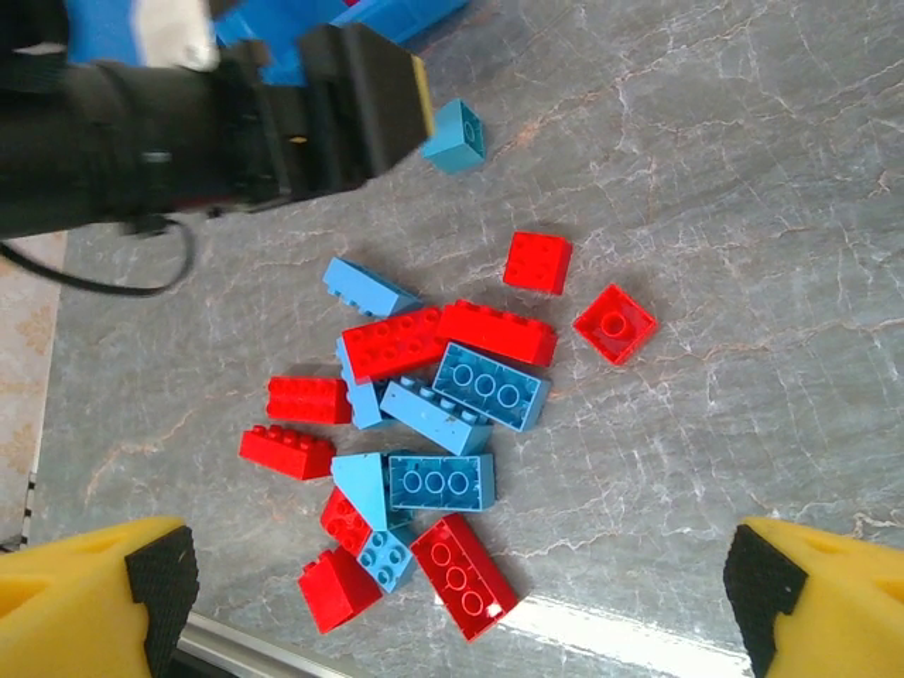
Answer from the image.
Operator: If a tag for the gripper must sit beside it facing away from the small red studded plastic brick at 616,325, should it go on the gripper's left or right side?
Robot: Left
Operator: With the camera held level facing north, which way from centre lies the small red studded plastic brick at 616,325, west or east?
Robot: East
